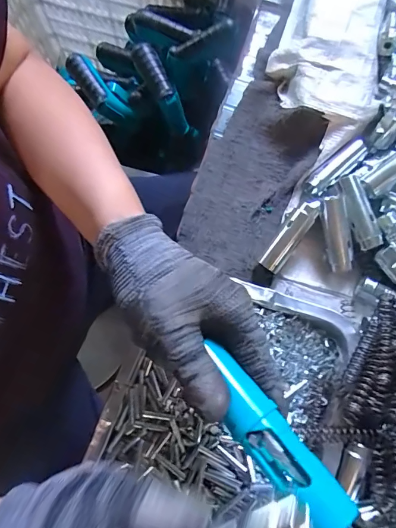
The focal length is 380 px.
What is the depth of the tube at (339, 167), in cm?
37.5
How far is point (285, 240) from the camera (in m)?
0.339
